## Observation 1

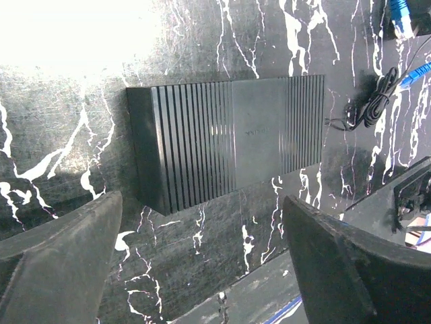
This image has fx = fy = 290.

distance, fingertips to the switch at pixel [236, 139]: 44 mm
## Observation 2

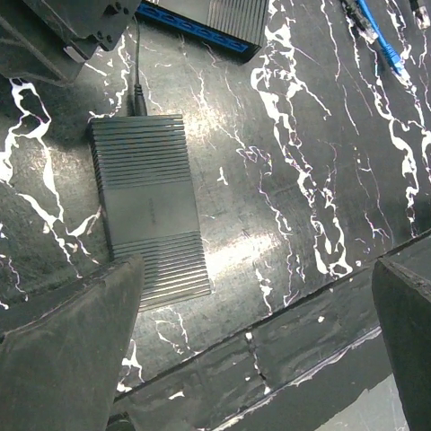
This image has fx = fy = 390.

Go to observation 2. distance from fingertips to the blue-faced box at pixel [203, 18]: 238 mm
